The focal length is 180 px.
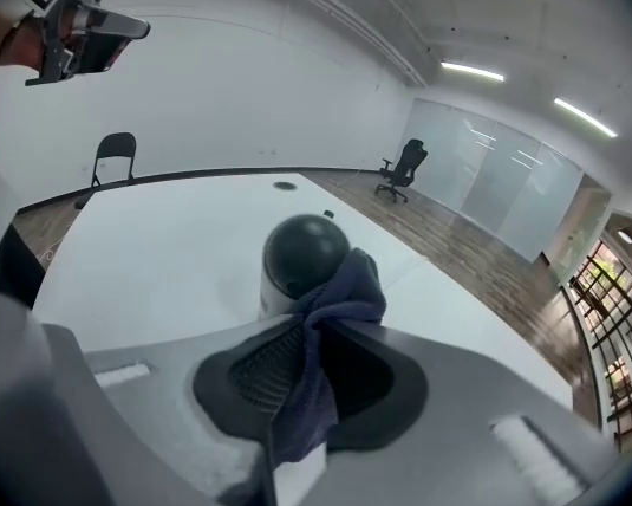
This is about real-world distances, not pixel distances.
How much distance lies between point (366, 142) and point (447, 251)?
109.11 inches

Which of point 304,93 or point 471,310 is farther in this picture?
point 304,93

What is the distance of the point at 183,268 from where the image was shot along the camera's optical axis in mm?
187

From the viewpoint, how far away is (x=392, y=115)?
3075 millimetres

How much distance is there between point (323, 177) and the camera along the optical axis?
2.921 m

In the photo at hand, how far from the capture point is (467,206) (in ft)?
9.729

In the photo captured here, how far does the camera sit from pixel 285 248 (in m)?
0.105

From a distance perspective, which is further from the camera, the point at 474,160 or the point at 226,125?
the point at 474,160

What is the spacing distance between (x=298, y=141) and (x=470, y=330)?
3045mm

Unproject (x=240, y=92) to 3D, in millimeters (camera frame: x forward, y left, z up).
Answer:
(1591, 949, 1951)

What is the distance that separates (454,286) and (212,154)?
269.3 cm

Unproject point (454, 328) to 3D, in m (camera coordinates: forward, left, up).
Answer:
(0.194, -0.179, -0.103)

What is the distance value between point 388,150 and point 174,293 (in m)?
4.739

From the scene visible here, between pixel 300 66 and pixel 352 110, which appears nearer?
pixel 300 66

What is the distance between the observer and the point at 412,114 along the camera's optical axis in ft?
10.068

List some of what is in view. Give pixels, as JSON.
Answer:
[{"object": "dark blue cloth", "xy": [310, 403]}]

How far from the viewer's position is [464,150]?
2.613 metres

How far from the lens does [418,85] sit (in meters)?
2.648
